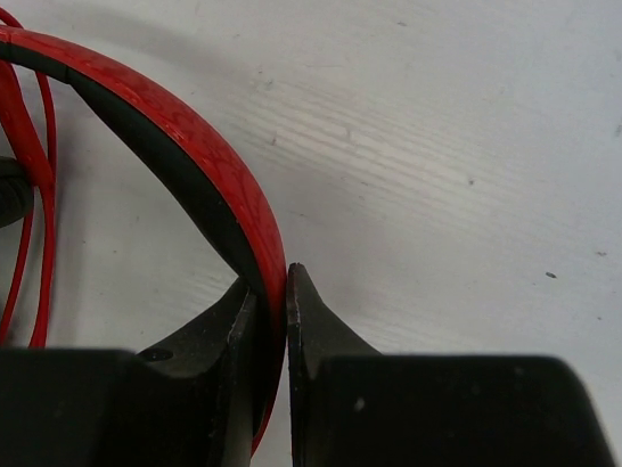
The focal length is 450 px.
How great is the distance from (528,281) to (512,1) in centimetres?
11.2

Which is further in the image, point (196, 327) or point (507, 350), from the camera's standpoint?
point (507, 350)

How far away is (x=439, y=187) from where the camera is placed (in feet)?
0.601

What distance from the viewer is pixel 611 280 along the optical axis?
0.188 m

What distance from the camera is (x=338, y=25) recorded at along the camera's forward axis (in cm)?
17.5

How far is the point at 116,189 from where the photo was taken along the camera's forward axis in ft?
0.601

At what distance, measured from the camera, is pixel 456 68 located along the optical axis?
0.177m

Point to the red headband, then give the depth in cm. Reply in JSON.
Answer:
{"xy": [176, 134], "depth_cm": 10.8}

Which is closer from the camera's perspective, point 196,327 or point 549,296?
point 196,327

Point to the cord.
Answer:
[31, 162]

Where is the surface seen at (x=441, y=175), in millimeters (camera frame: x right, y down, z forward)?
(53, -23, 183)

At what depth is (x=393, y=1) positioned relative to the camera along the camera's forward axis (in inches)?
6.86

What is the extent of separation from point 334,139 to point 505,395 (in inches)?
6.15

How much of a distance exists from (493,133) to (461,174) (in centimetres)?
2.1

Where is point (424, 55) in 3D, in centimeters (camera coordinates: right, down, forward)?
(4.5, -7.1, 17.7)

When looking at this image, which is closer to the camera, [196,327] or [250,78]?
[196,327]

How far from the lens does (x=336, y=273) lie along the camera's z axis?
0.188 m

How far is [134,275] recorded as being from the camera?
0.188 metres

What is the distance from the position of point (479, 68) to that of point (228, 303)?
13.7cm
